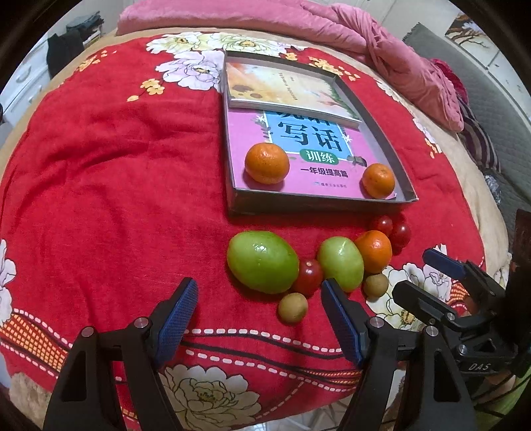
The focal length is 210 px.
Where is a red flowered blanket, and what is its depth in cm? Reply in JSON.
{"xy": [113, 189], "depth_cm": 14.5}
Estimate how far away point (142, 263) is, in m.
0.133
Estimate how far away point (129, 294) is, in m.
0.124
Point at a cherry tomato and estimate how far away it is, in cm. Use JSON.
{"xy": [308, 280], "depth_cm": 15.3}
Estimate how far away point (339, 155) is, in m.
0.232
